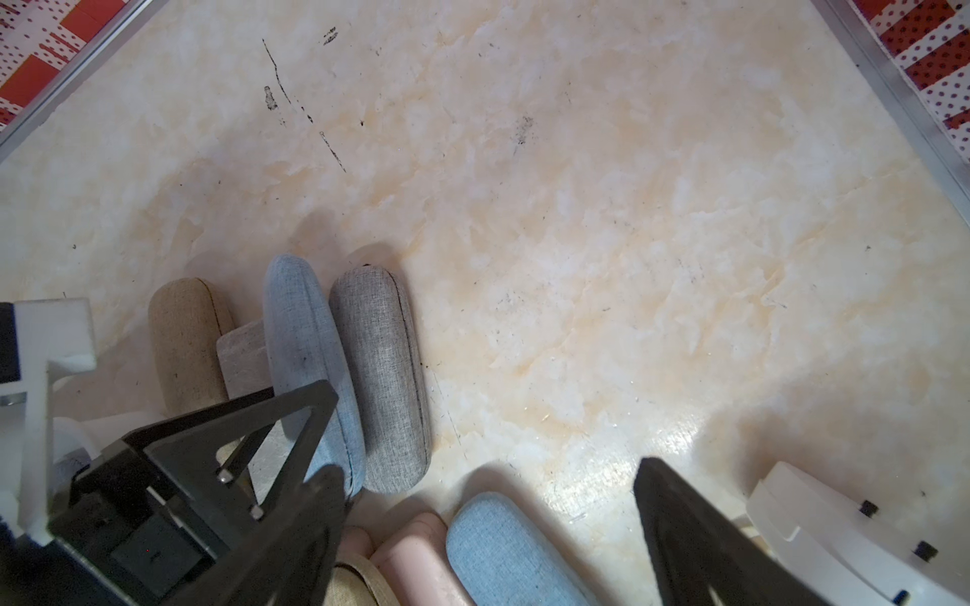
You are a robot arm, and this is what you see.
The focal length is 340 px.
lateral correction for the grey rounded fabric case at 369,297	left
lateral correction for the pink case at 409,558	left
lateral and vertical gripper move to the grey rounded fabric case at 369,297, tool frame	left: 92 mm, down: 26 mm
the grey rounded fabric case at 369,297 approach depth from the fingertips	167 mm
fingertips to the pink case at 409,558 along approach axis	81 mm
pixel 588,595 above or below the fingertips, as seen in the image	below
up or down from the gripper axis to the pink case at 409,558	down
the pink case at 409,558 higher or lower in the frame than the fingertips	lower
